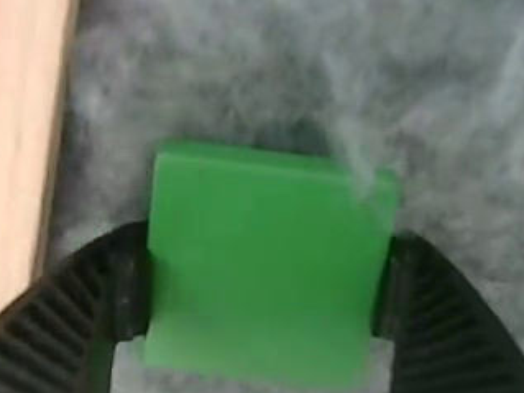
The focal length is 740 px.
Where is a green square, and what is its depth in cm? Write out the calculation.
Pixel: (266, 245)
Edge pixels: (251, 378), (281, 153)
Apparent size = √((281 - 251)² + (378 - 153)²) = 227 px
True size ≈ 3.6 cm
Depth = focal length · true size / apparent size = 740 · 3.6 / 227 = 11.7 cm
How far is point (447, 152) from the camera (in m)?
0.117
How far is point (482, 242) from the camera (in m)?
0.123
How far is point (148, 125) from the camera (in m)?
0.119
